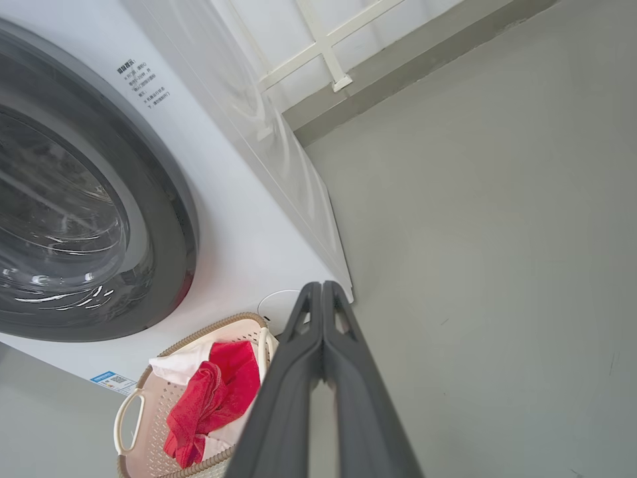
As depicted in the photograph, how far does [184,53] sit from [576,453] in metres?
0.626

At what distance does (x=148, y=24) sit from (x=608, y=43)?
3.275 feet

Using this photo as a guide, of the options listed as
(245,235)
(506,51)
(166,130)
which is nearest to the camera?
(166,130)

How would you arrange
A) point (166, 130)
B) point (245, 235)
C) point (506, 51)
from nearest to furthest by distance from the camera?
1. point (166, 130)
2. point (245, 235)
3. point (506, 51)

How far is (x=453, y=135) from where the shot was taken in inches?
33.54

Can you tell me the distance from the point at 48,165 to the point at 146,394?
418mm

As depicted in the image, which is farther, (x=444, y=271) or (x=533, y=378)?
(x=444, y=271)

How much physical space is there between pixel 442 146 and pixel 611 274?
0.494m

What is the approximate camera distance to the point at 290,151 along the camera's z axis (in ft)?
2.339

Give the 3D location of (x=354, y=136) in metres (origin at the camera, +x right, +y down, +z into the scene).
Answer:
(0.119, -0.340, 1.121)

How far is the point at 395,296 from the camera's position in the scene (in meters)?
0.604

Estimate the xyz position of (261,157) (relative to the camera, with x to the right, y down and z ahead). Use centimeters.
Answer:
(-8.4, -11.7, 48.0)

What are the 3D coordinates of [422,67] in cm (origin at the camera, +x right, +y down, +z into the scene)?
(34.2, -56.6, 112.5)

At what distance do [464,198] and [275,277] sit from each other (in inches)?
16.72

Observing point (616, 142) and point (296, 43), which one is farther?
point (296, 43)

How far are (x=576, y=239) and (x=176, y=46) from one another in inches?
24.13

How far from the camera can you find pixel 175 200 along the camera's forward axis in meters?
0.394

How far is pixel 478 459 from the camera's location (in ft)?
1.221

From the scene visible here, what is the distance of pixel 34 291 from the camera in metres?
0.504

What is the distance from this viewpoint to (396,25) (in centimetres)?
124.1

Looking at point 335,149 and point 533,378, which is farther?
point 335,149

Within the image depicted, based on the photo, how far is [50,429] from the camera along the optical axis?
2.900 feet

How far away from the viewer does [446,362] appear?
47.7 cm
